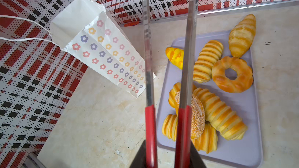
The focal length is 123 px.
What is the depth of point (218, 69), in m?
0.338
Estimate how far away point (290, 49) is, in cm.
33.7
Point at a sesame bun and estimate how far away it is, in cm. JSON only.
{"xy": [198, 111], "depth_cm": 27.5}
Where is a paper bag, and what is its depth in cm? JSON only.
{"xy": [102, 53], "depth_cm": 30.5}
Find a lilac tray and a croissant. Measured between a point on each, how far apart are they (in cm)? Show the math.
Lilac tray: at (242, 153), depth ≈ 27.8 cm
Croissant: at (242, 35), depth ≈ 35.1 cm
Offset in the image plane ≈ 27.9 cm
Depth offset = 35.1 - 27.8 = 7.3 cm
Total distance = √(offset in the image plane² + depth offset²) = √(27.9² + 7.3²) = 28.8 cm
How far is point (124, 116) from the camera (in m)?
0.453
